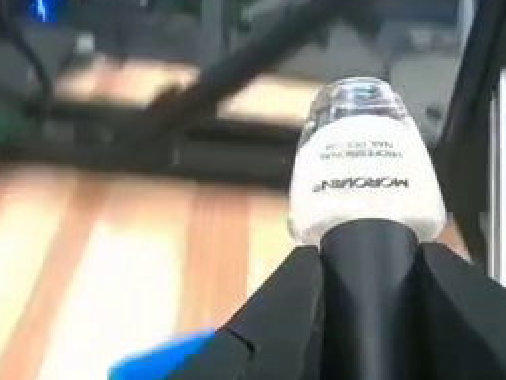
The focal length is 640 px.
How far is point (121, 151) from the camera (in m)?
0.42
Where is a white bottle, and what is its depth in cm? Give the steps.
Location: (364, 177)
Edges: (295, 162), (429, 158)
Size in pixels = sqrt((429 - 295)**2 + (162 - 158)**2) = 134 px
Physical size ~ 2.5 cm
Distance from the camera = focal length * physical size / size in pixels = 640 * 2.5 / 134 = 11.9 cm
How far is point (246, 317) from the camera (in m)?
0.08
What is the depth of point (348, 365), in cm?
8.8
